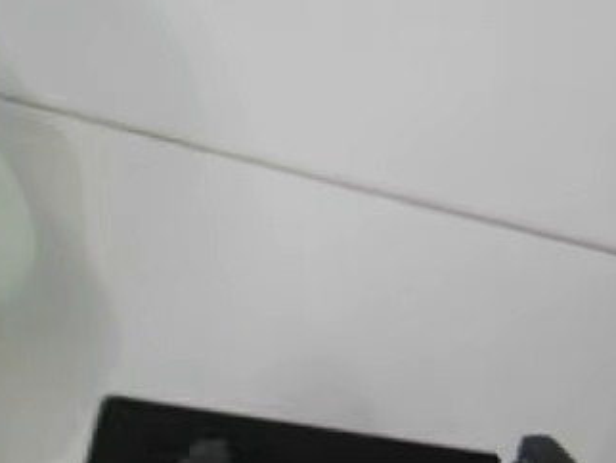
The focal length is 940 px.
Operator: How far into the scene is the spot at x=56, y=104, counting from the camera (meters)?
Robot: 0.332 meters.
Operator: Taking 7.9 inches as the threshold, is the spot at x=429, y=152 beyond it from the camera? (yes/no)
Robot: Yes.
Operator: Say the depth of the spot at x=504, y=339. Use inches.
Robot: 11.3 inches.
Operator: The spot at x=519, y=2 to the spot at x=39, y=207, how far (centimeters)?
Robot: 18.5 centimeters.
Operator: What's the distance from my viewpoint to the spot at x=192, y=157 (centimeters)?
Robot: 32.1 centimeters.
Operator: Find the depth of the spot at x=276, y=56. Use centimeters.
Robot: 33.9 centimeters.
